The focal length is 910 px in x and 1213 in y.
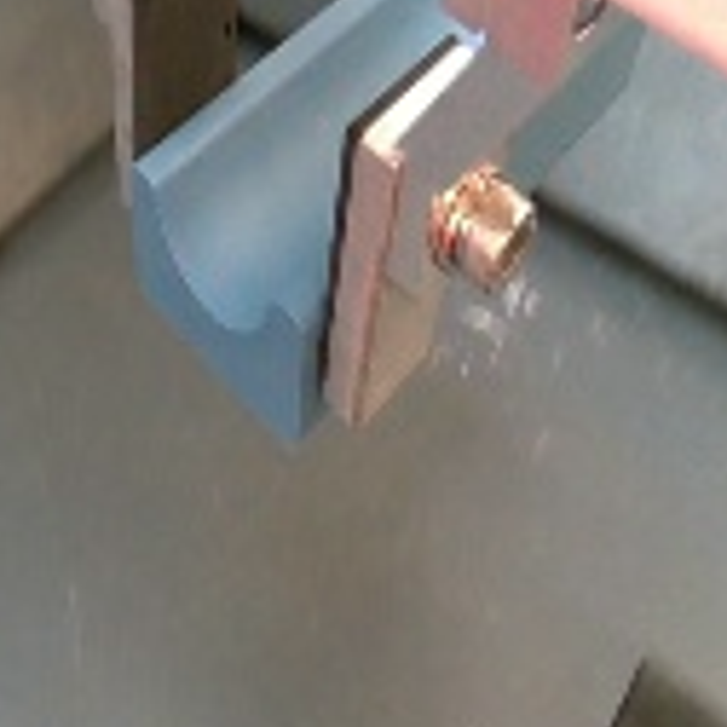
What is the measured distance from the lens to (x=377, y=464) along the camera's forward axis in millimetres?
254

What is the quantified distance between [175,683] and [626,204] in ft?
0.59

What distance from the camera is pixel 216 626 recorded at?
0.22 m

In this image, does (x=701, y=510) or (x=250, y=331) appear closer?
(x=250, y=331)

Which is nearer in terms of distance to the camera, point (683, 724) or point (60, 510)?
point (683, 724)

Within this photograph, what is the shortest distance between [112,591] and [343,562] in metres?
0.06

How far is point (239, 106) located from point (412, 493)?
0.12 m

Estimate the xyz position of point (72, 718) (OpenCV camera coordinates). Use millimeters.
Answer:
(-69, 63, 203)

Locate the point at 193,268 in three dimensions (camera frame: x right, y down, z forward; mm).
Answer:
(-28, -12, 146)

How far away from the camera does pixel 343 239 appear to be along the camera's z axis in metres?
0.12

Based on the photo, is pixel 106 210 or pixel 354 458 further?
pixel 106 210

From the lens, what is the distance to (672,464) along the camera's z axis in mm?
266

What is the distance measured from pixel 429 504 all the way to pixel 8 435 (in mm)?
118

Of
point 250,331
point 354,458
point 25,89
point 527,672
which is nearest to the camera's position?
point 250,331

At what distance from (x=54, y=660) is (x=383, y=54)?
130mm

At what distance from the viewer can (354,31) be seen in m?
0.17

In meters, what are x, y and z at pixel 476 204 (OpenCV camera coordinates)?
(0.013, -0.014, 0.114)

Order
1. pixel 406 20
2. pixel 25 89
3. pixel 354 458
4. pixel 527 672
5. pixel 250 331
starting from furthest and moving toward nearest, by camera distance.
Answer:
1. pixel 25 89
2. pixel 354 458
3. pixel 527 672
4. pixel 406 20
5. pixel 250 331

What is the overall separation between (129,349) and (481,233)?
174mm

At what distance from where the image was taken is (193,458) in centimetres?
24.7

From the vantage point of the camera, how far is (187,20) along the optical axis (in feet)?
0.47

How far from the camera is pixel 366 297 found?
122 mm

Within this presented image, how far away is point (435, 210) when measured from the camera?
11.5 centimetres
